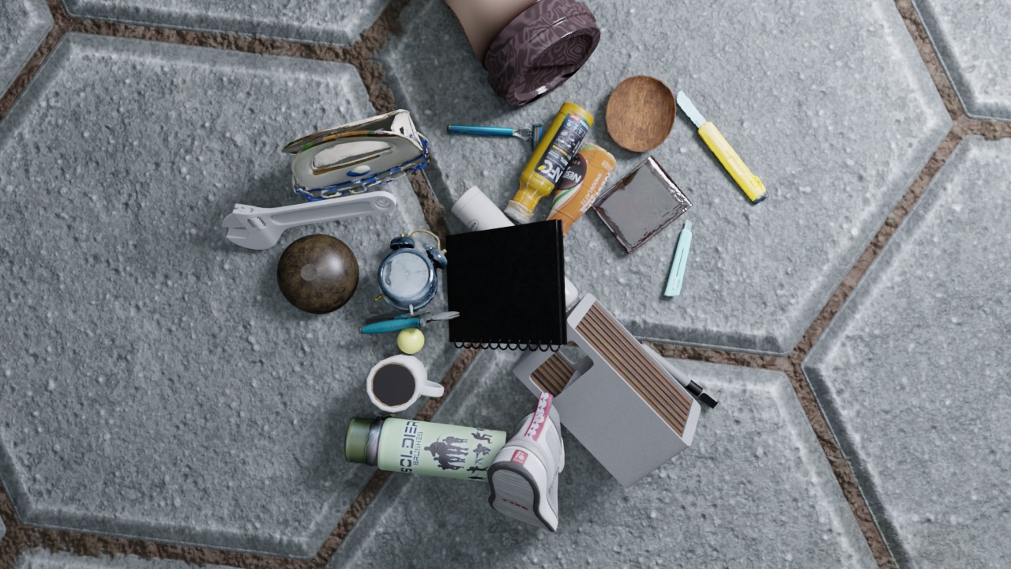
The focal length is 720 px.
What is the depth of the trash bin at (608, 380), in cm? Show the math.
Edges: (567, 319), (691, 443)
Real span across the line of sight ~ 24.5 cm
Span in pixels = sqrt((691 - 567)**2 + (443 - 319)**2) = 175 px
Distance from the camera = focal length * real span / span in pixels = 720 * 24.5 / 175 = 100.8 cm
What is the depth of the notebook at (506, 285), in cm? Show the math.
Edges: (512, 226), (512, 349)
Real span across the line of sight ~ 17.1 cm
Span in pixels = 349 - 226 = 123 px
Distance from the camera = focal length * real span / span in pixels = 720 * 17.1 / 123 = 100.1 cm
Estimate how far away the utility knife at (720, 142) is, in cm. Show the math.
Edges: (677, 93), (763, 200)
Real span across the line of sight ~ 20.4 cm
Span in pixels = sqrt((763 - 677)**2 + (200 - 93)**2) = 137 px
Distance from the camera = focal length * real span / span in pixels = 720 * 20.4 / 137 = 107.2 cm
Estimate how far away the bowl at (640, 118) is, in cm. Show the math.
Edges: (641, 75), (641, 152)
Real span across the line of sight ~ 11.6 cm
Span in pixels = 152 - 75 = 77 px
Distance from the camera = focal length * real span / span in pixels = 720 * 11.6 / 77 = 108.5 cm
